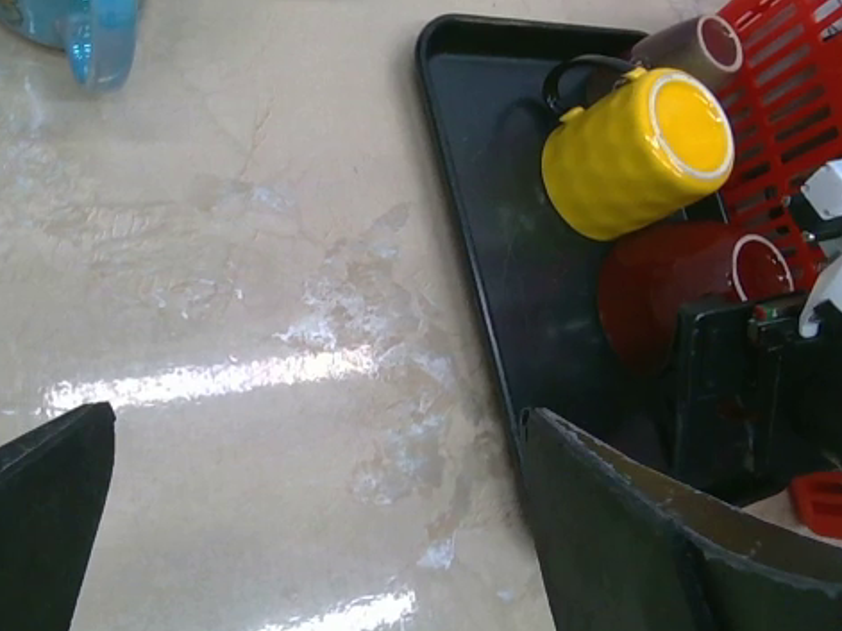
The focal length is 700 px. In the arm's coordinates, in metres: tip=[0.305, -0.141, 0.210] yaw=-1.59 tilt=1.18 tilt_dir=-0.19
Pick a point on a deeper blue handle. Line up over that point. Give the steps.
Deeper blue handle: pixel (104, 9)
Spot straight below the gripper: (159, 476)
Error right in the image ≈ -0.052 m
Error up in the image ≈ 0.167 m
Image right, in the arm's axes = (cos(yaw), sin(yaw)) = (cos(-1.59), sin(-1.59)) = (-0.019, -1.000)
Image up, in the arm's axes = (-sin(yaw), cos(yaw)) = (1.000, -0.019)
Move = error right × image right + error up × image up = -0.052 × (-0.019, -1.000) + 0.167 × (1.000, -0.019) = (0.168, 0.049) m
Target = tip + move = (0.305, -0.141) + (0.168, 0.049) = (0.473, -0.092) m
Length of the move = √(0.168² + 0.049²) = 0.175 m
Lined up to begin with (within 0.02 m)? 0.175 ≥ 0.02, so no
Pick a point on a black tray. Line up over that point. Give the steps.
Black tray: pixel (481, 67)
Spot straight below the gripper: (159, 476)
Error right in the image ≈ 0.188 m
Error up in the image ≈ 0.275 m
Image right, in the arm's axes = (cos(yaw), sin(yaw)) = (cos(-1.59), sin(-1.59)) = (-0.019, -1.000)
Image up, in the arm's axes = (-sin(yaw), cos(yaw)) = (1.000, -0.019)
Move = error right × image right + error up × image up = 0.188 × (-0.019, -1.000) + 0.275 × (1.000, -0.019) = (0.271, -0.193) m
Target = tip + move = (0.305, -0.141) + (0.271, -0.193) = (0.576, -0.334) m
Length of the move = √(0.271² + (-0.193)²) = 0.333 m
Lined up to begin with (within 0.02 m)? 0.333 ≥ 0.02, so no
